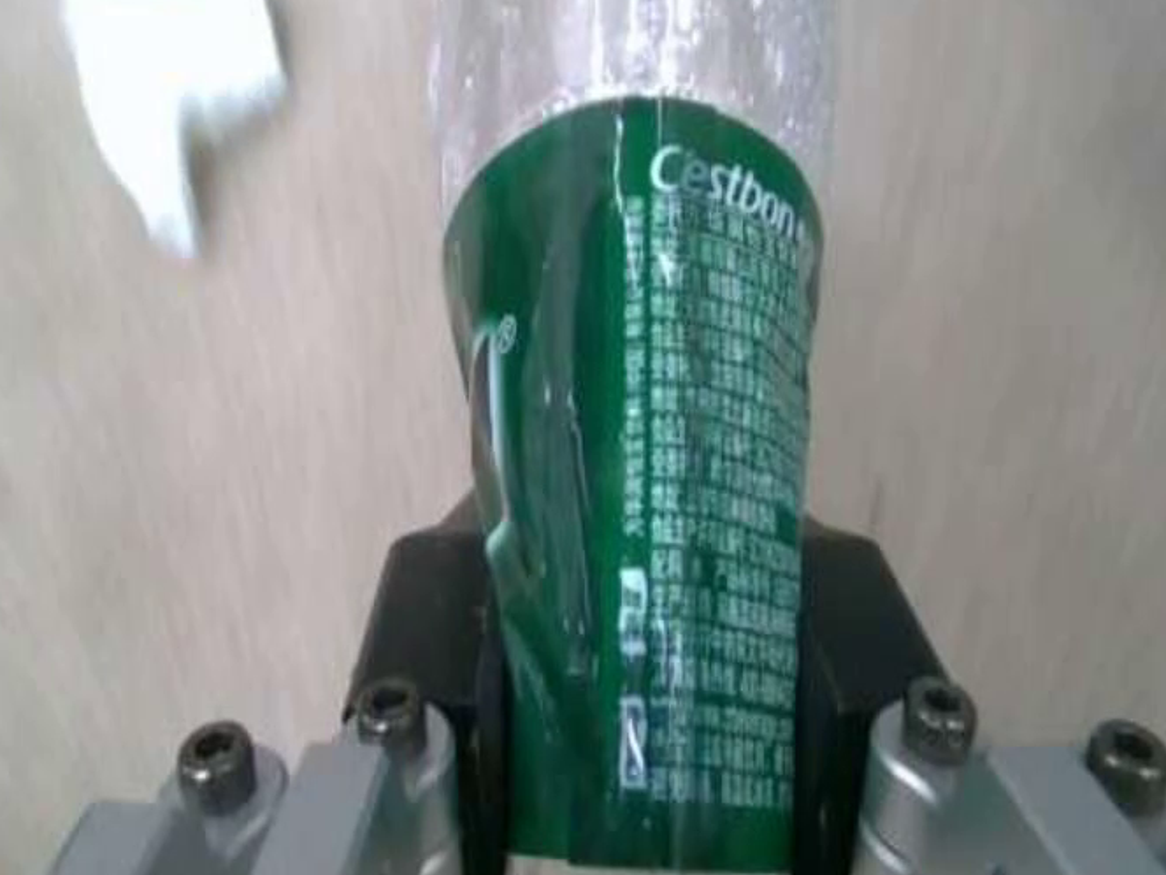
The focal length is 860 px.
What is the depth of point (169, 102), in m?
0.28
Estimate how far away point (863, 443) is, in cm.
21.4
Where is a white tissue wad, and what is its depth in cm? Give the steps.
Pixel: (171, 37)
Opposite edges: (87, 112), (282, 65)
Size in pixels = sqrt((282 - 87)**2 + (112 - 65)**2) = 201 px
True size ~ 6.7 cm
Distance = focal length * true size / size in pixels = 860 * 6.7 / 201 = 28.7 cm
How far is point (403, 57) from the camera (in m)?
0.28
